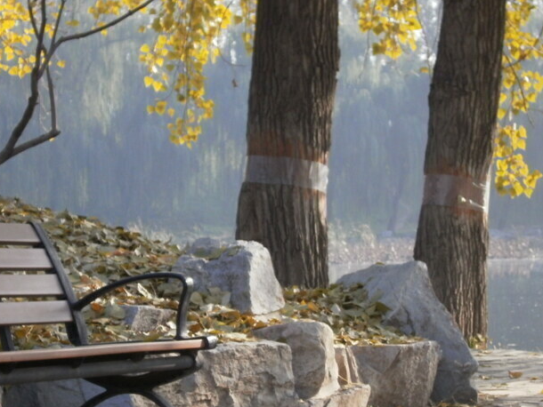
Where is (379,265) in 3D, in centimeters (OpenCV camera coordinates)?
(68, 39, 706)

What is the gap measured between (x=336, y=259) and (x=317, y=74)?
33.0 metres

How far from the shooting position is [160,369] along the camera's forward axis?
391 centimetres

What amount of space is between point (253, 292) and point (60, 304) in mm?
1694

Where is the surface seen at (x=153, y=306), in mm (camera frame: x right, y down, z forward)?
(-579, 505, 5462)

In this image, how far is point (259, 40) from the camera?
25.2 ft

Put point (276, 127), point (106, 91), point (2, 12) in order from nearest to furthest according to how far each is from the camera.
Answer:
point (276, 127) → point (2, 12) → point (106, 91)

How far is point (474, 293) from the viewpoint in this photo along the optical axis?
869cm

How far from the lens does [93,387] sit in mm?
4352

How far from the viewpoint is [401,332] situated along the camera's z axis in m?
6.43

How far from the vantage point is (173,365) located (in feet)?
12.9

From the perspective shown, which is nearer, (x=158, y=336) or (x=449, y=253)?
(x=158, y=336)

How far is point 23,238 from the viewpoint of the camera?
437 centimetres

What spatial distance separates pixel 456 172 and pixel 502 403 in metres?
2.74

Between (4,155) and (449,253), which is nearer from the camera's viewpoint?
(4,155)

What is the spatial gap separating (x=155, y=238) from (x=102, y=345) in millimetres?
3954

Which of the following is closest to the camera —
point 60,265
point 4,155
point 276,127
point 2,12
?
point 60,265

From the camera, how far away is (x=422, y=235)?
8608mm

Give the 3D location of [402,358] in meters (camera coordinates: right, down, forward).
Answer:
(0.69, 0.81, 5.86)

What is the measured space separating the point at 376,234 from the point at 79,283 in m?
45.3

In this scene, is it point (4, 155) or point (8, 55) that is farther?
point (8, 55)

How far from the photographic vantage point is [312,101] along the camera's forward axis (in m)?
7.52

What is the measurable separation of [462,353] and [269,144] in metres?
2.08
